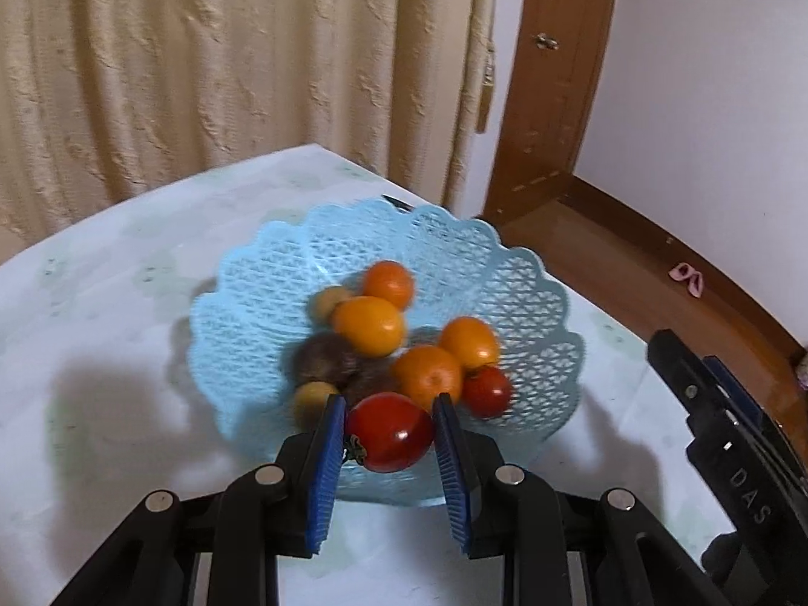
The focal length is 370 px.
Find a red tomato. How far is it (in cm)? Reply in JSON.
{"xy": [393, 430], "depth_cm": 10.8}
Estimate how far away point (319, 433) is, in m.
0.096
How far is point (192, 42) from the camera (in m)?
0.404
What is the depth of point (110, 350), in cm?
22.2
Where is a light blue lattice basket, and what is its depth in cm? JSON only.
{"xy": [246, 326], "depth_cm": 21.5}
